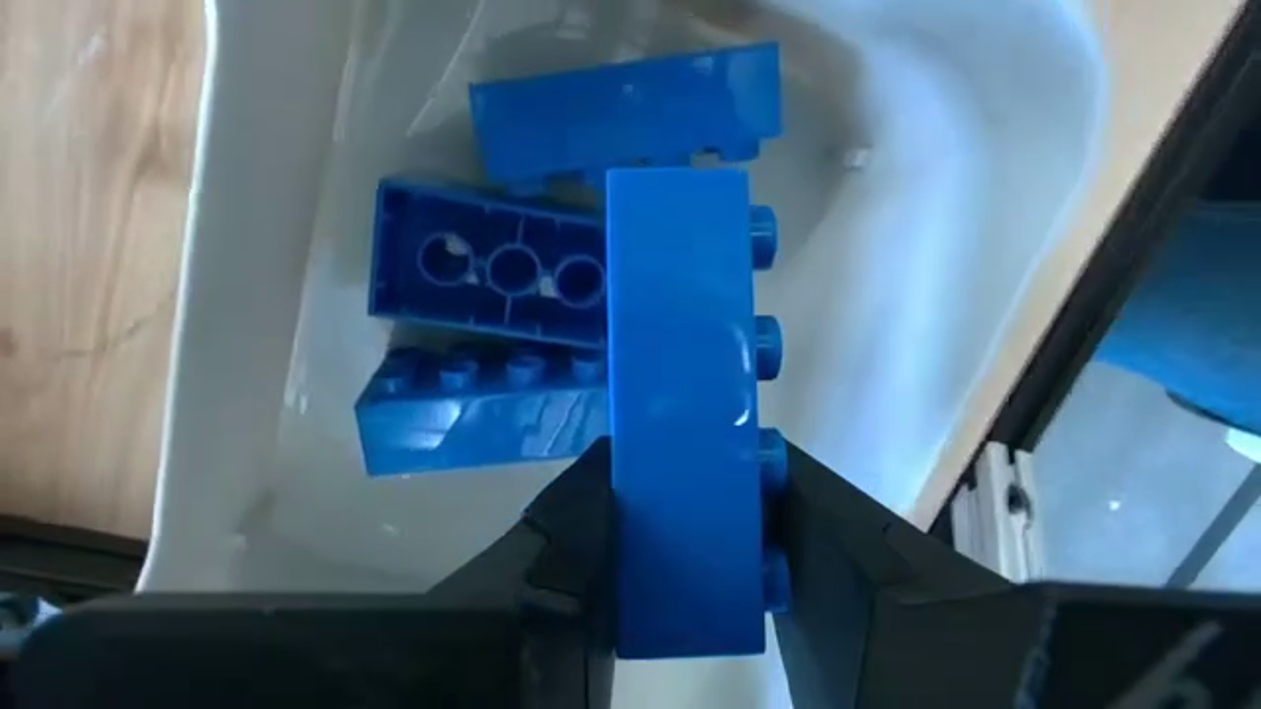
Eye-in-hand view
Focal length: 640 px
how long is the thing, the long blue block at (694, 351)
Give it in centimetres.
6.3 centimetres, roughly.
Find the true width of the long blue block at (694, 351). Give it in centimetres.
Around 1.8 centimetres across.
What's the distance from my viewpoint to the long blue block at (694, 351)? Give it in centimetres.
The depth is 8.2 centimetres.
